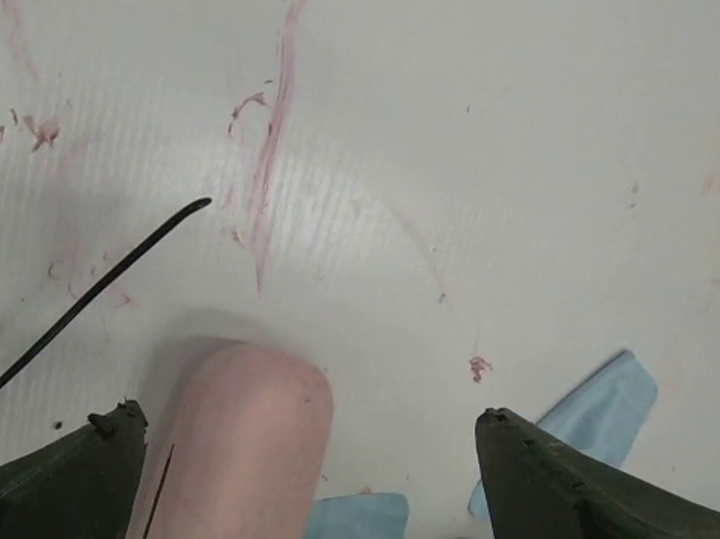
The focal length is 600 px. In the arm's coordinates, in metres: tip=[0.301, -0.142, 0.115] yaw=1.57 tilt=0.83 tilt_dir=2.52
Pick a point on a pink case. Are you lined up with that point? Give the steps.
Pink case: at (251, 424)
Going straight down, the gripper lands at: (197, 354)
Offset right in the image ≈ 0.012 m
Offset up in the image ≈ -0.023 m
Image right, in the arm's axes = (cos(yaw), sin(yaw)) = (cos(1.57), sin(1.57)) = (0.001, 1.000)
Image up, in the arm's axes = (-sin(yaw), cos(yaw)) = (-1.000, 0.001)
Move = offset right × image right + offset up × image up = 0.012 × (0.001, 1.000) + (-0.023) × (-1.000, 0.001) = (0.023, 0.012) m
Target = tip + move = (0.301, -0.142) + (0.023, 0.012) = (0.324, -0.130) m
Length of the move = √(0.023² + 0.012²) = 0.026 m
Lined up (within 0.02 m)? 0.026 ≥ 0.02, so no
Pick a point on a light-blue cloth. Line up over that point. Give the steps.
Light-blue cloth: at (600, 416)
Going straight down, the gripper lands at: (197, 354)
Offset right in the image ≈ 0.271 m
Offset up in the image ≈ -0.080 m
Image right, in the arm's axes = (cos(yaw), sin(yaw)) = (cos(1.57), sin(1.57)) = (0.001, 1.000)
Image up, in the arm's axes = (-sin(yaw), cos(yaw)) = (-1.000, 0.001)
Move = offset right × image right + offset up × image up = 0.271 × (0.001, 1.000) + (-0.080) × (-1.000, 0.001) = (0.080, 0.271) m
Target = tip + move = (0.301, -0.142) + (0.080, 0.271) = (0.381, 0.129) m
Length of the move = √(0.080² + 0.271²) = 0.283 m
Already lined up (within 0.02 m)? 0.283 ≥ 0.02, so no
